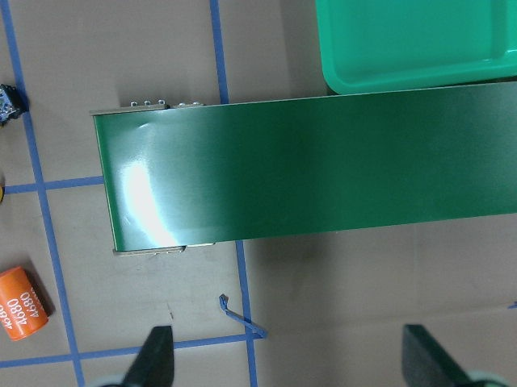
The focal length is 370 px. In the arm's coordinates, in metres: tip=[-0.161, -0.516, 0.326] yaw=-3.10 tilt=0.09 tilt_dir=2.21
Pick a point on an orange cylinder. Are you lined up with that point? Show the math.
Orange cylinder: at (24, 316)
Going straight down, the gripper lands at: (259, 205)
Gap right in the picture ≈ -0.289 m
Gap up in the picture ≈ -0.139 m
Picture right, in the arm's axes = (cos(yaw), sin(yaw)) = (cos(-3.10), sin(-3.10)) = (-0.999, -0.042)
Picture up, in the arm's axes = (-sin(yaw), cos(yaw)) = (0.042, -0.999)
Move = gap right × picture right + gap up × picture up = -0.289 × (-0.999, -0.042) + (-0.139) × (0.042, -0.999) = (0.283, 0.151) m
Goal = tip + move = (-0.161, -0.516) + (0.283, 0.151) = (0.122, -0.365) m
Length of the move = √(0.283² + 0.151²) = 0.321 m
Lined up (within 0.02 m)? 0.321 ≥ 0.02, so no
